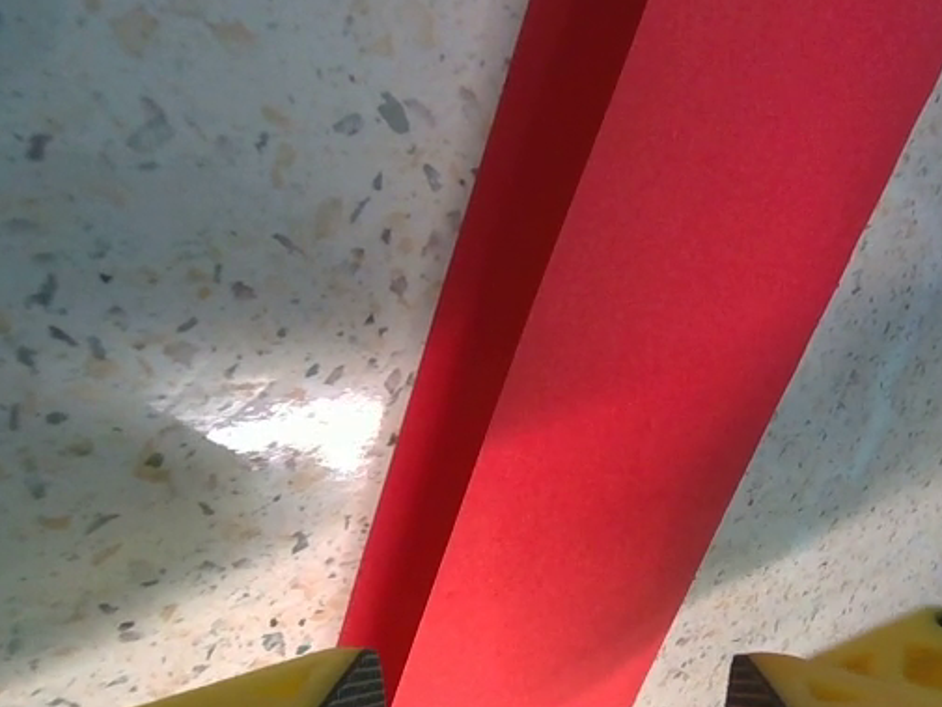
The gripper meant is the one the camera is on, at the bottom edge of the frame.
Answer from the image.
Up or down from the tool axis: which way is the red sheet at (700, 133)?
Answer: Up
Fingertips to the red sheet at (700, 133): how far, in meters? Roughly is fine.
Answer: Approximately 0.08 m
